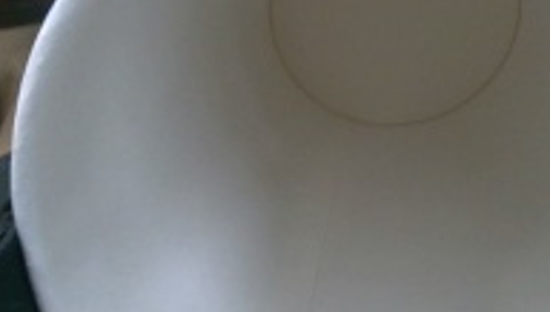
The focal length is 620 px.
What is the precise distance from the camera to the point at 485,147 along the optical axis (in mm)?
123

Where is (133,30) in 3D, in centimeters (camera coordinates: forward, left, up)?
(7.4, 1.7, 1.5)

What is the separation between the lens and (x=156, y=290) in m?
0.083

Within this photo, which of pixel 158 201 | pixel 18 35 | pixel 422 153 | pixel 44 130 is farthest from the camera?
pixel 18 35

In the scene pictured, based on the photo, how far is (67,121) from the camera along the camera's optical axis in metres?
0.069

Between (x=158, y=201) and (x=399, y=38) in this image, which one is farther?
(x=399, y=38)

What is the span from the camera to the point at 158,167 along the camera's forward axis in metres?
0.089

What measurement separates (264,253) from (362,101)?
6.2 cm

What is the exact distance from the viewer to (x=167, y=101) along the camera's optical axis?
8.9 centimetres

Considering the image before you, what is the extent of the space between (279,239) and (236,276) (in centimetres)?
1.5

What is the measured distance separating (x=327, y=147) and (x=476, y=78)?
3.7 centimetres

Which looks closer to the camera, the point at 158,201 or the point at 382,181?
the point at 158,201

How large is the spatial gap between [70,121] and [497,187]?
75 millimetres

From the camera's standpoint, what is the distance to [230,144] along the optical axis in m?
0.110

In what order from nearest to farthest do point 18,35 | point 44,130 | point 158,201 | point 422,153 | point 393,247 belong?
point 44,130 < point 158,201 < point 393,247 < point 422,153 < point 18,35

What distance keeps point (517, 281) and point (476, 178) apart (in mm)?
30

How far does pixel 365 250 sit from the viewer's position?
0.111 meters

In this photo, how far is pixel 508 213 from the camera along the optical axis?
0.102 meters

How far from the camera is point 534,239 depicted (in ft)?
0.305

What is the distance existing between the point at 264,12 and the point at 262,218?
4.9 cm

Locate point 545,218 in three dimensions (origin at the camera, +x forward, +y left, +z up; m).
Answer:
(0.093, -0.041, -0.010)

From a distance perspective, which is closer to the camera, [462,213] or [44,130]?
[44,130]

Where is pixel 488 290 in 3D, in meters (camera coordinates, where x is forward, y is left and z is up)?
(0.093, -0.032, -0.020)
